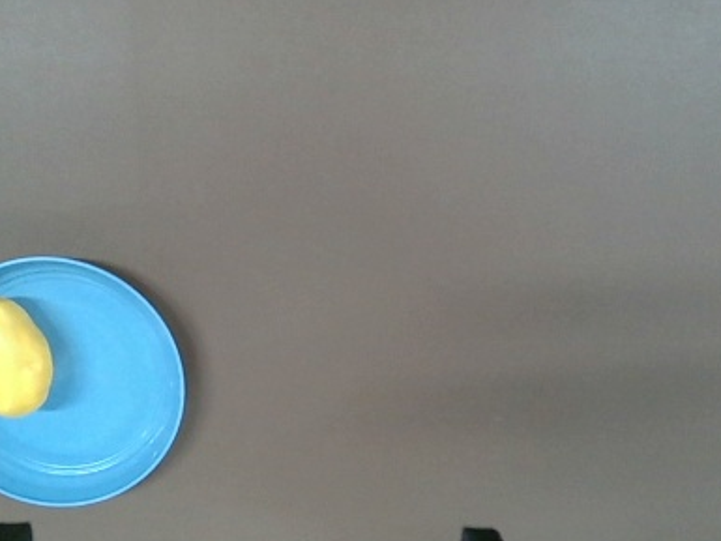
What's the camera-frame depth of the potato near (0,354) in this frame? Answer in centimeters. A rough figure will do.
Around 49 centimeters.

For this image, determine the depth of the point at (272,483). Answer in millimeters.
Around 575 millimeters.

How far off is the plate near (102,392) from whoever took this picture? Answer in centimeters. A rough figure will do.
Around 55 centimeters.

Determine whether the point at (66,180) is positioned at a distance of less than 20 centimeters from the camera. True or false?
False.

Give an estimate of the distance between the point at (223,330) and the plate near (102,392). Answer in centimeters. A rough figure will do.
Around 11 centimeters.

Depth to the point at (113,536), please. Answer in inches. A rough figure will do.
Around 23 inches.

